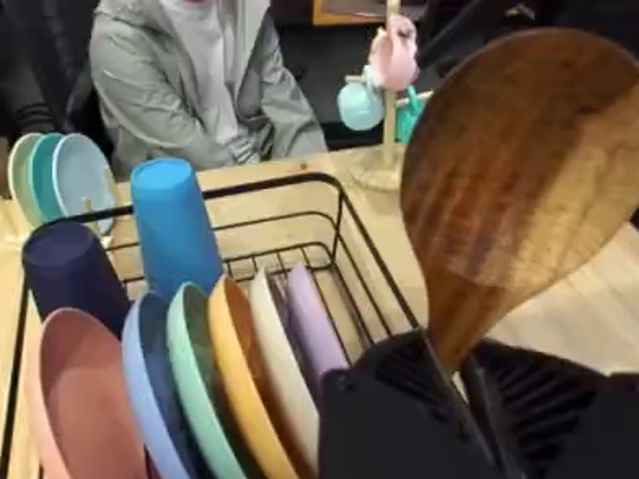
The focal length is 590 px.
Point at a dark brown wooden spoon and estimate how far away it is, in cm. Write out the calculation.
Location: (525, 163)
Endpoints: (437, 91), (580, 262)
Span in pixels = √((580 − 437)² + (262 − 91)²) = 223 px
Actual span ≈ 6.4 cm
Distance from the camera = focal length × actual span / span in pixels = 590 × 6.4 / 223 = 16.9 cm
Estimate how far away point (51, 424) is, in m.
0.351
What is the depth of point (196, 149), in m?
1.211
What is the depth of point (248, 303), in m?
0.380
